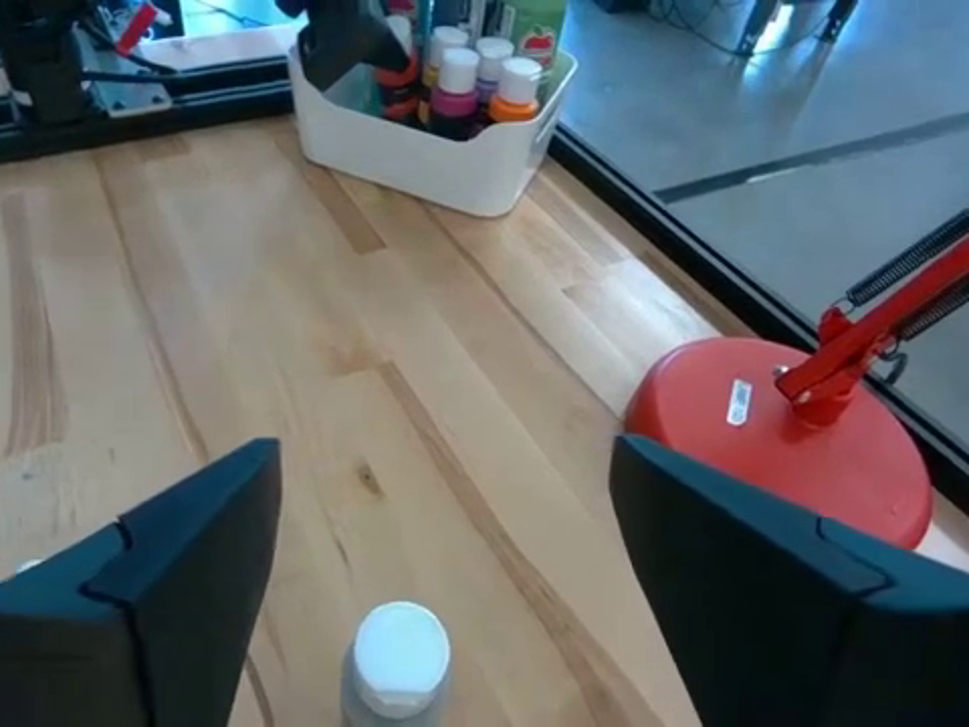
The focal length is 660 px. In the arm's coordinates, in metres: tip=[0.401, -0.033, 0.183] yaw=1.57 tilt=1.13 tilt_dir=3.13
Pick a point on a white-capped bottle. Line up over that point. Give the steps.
White-capped bottle: at (402, 657)
Spot straight below the gripper: (435, 671)
Error right in the image ~ -0.009 m
Error up in the image ~ 0.004 m
Image right, in the arm's axes = (cos(yaw), sin(yaw)) = (cos(1.57), sin(1.57)) = (0.001, 1.000)
Image up, in the arm's axes = (-sin(yaw), cos(yaw)) = (-1.000, 0.001)
Move = error right * image right + error up * image up = -0.009 * (0.001, 1.000) + 0.004 * (-1.000, 0.001) = (-0.004, -0.009) m
New position = tip + move = (0.401, -0.033) + (-0.004, -0.009) = (0.397, -0.042) m
Distance to move = sqrt((-0.004)**2 + (-0.009)**2) = 0.010 m
Already lined up (within 0.02 m)? 0.010 < 0.02, so yes
